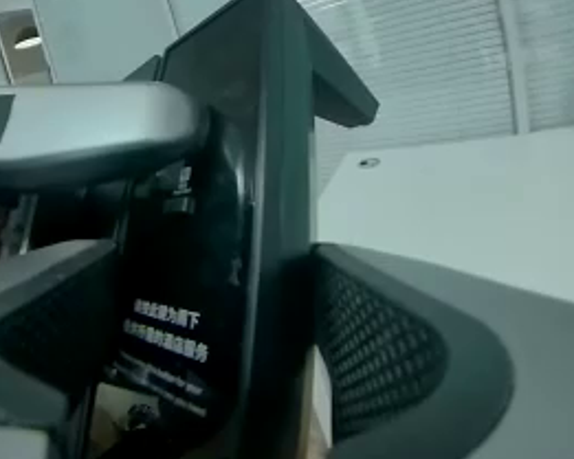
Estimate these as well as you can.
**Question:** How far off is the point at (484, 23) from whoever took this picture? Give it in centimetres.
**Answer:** 73.9 cm

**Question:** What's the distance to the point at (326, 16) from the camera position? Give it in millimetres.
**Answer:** 873 mm

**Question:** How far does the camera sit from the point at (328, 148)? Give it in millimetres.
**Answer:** 1154 mm

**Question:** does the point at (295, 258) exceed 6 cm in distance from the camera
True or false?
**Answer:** true

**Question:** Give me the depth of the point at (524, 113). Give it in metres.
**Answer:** 0.842 m

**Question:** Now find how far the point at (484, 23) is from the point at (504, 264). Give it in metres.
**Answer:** 0.619 m

